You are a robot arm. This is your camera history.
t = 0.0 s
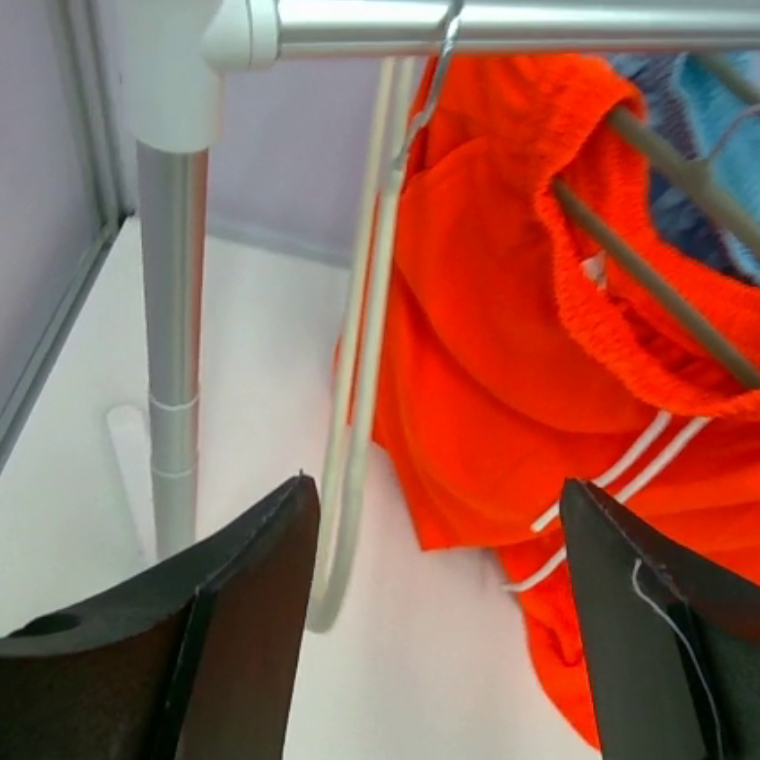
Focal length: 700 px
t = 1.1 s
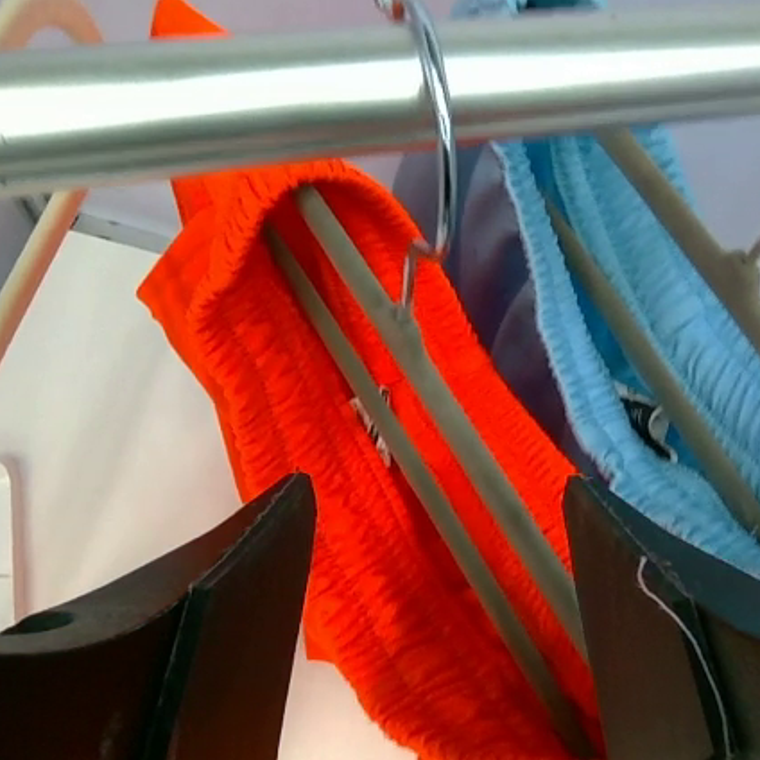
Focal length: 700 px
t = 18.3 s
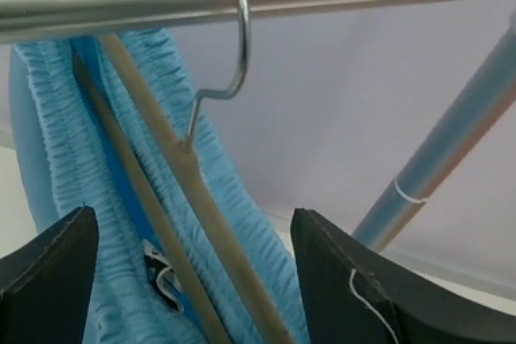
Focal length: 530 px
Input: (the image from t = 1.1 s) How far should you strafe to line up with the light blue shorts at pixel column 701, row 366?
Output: Roughly 9.3 centimetres to the right for the light blue shorts at pixel column 701, row 366.
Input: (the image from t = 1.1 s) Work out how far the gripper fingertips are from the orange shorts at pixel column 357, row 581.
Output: About 9.8 centimetres from the orange shorts at pixel column 357, row 581.
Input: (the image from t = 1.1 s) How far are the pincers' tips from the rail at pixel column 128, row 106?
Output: Looks like 9.2 centimetres.
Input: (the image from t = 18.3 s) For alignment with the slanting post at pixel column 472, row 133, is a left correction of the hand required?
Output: no
